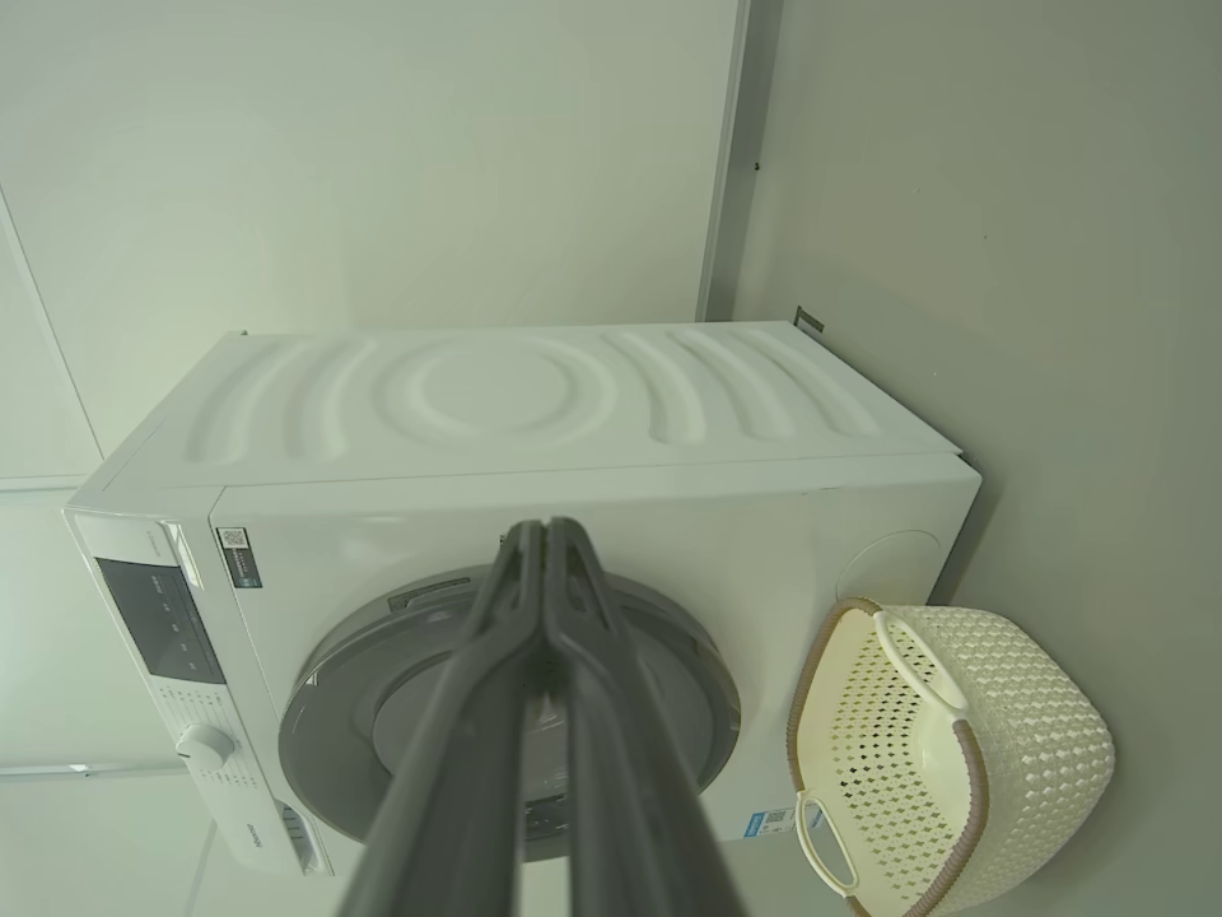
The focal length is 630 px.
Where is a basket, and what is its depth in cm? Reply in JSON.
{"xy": [1025, 713], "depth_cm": 46.7}
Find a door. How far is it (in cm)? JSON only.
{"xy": [350, 676], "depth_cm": 57.8}
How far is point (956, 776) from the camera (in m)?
0.662
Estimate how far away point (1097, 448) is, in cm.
48.7
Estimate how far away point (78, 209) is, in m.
0.958
